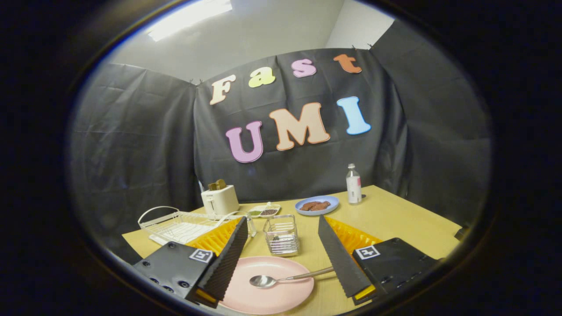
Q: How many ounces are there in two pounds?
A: There are 32 ounces in two pounds.
Q: Please compare pixel (223,124) and the basket at (282,235) and say which is nearer to the camera.
A: The basket at (282,235) is nearer the lens.
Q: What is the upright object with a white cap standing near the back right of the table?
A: A bottle
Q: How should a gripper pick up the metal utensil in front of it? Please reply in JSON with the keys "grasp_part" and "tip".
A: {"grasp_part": "handle", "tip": "Close gently on the handle and lift slowly so it doesn't slip or drag the dish."}
Q: Tell me the distance between the camera and pixel (407,163). Roughly is fine.
A: The depth is 0.67 metres.
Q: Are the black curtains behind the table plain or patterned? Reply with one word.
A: Plain
Q: Next, the distance between the rack at (178,225) and pixel (386,163). Roughly is fine.
A: About 1.21 metres apart.
